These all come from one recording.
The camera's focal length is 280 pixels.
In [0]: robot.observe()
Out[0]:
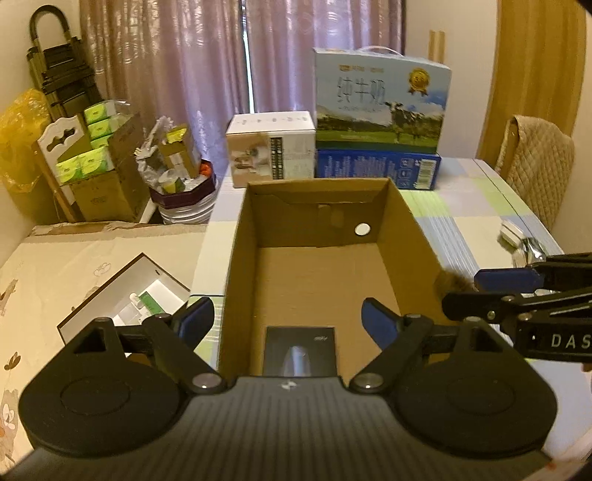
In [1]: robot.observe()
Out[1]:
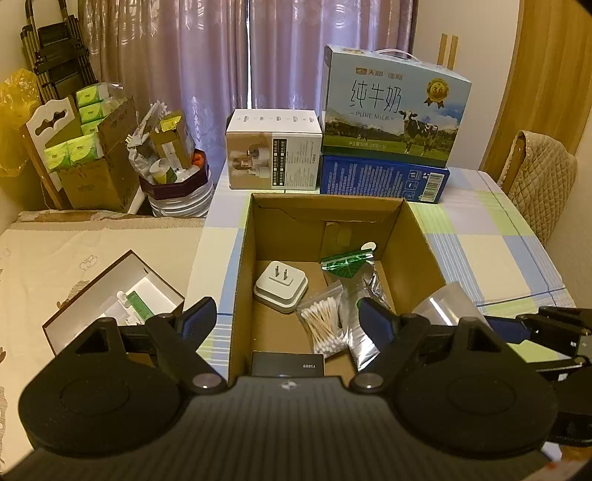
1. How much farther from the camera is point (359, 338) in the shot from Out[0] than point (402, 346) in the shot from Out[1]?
25.9 centimetres.
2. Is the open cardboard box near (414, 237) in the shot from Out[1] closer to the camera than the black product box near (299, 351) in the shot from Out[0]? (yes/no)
No.
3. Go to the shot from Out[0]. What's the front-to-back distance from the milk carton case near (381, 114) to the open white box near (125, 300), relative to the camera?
About 19.0 centimetres.
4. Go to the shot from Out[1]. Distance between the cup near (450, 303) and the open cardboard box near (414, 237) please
About 18.2 centimetres.
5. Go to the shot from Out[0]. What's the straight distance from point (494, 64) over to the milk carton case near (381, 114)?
About 50.7 centimetres.
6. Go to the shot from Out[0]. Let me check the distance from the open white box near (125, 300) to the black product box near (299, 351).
About 62.8 centimetres.
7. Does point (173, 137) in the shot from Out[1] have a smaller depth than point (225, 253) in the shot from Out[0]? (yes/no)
No.
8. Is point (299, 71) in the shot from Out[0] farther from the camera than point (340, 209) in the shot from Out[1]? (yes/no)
Yes.
